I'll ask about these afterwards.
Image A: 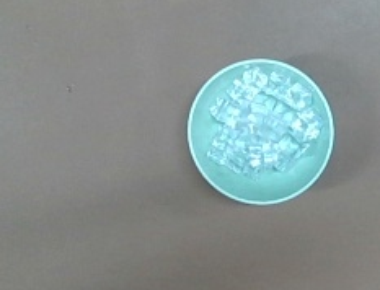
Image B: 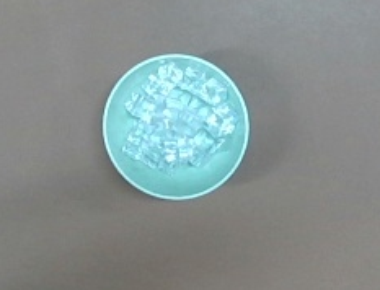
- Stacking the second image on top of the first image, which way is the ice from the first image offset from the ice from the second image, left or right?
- right
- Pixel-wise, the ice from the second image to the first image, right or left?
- right
